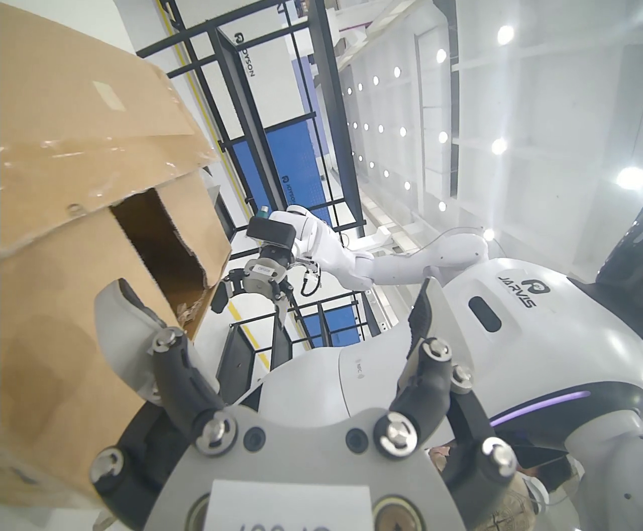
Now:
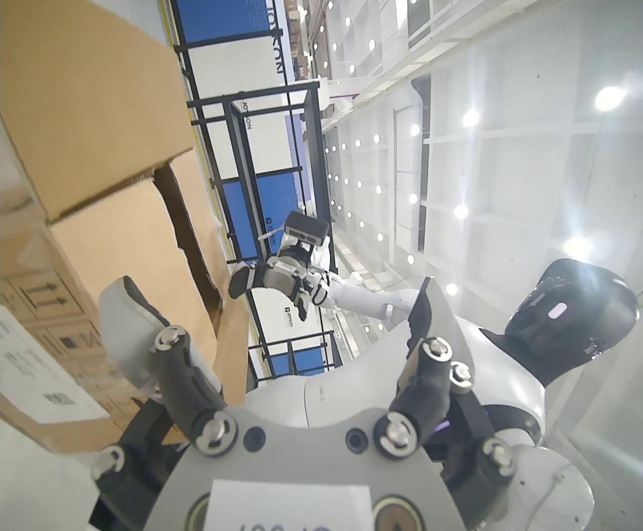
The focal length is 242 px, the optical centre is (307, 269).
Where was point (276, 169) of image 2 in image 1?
[286, 120]
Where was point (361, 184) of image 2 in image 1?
[383, 128]
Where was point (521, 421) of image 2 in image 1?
[627, 399]
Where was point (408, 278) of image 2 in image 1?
[440, 227]
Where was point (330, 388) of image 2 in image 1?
[368, 363]
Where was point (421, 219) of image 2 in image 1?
[453, 160]
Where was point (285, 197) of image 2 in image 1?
[301, 153]
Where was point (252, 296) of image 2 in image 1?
hidden
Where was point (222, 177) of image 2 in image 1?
[230, 137]
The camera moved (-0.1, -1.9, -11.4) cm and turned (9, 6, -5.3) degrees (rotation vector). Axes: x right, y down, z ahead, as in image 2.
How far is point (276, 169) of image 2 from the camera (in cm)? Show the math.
In image 1: (286, 120)
Lens distortion: small
With the camera's turn undone = (286, 120) rotated by (-9, -6, 5.3) degrees = (274, 165)
Disparity in y = 165 - 169 = -4 px, too small to triangulate
Depth ≈ 297.2 cm
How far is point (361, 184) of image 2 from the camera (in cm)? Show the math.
In image 1: (383, 128)
Lens distortion: small
With the camera's turn undone = (383, 128) rotated by (-9, -6, 5.3) degrees = (361, 184)
Disparity in x = 361 - 361 = 0 px, too small to triangulate
Depth ≈ 734.0 cm
